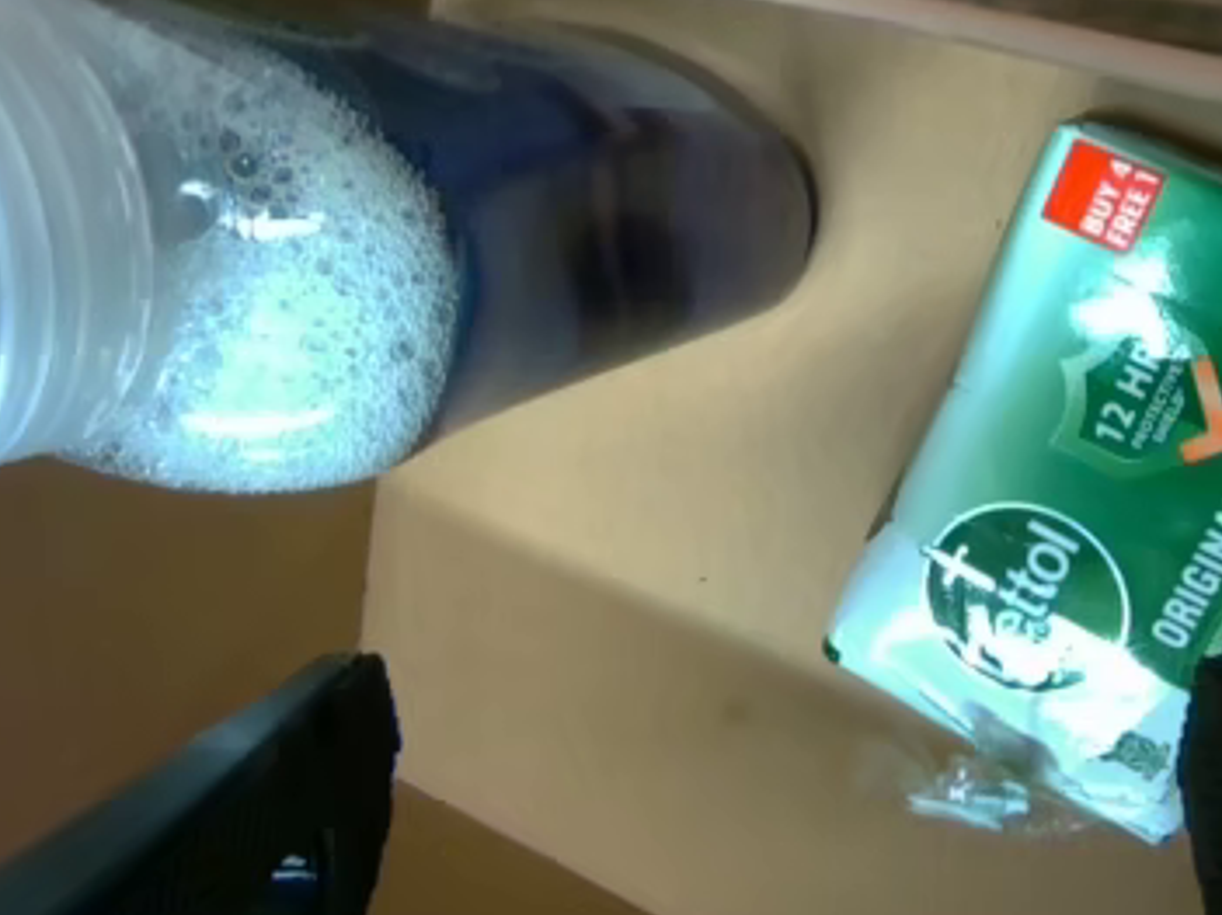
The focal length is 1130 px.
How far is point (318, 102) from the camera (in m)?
0.10
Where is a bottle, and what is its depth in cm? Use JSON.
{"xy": [147, 238], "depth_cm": 9.1}
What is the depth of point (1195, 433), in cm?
14.5
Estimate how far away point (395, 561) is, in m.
0.24
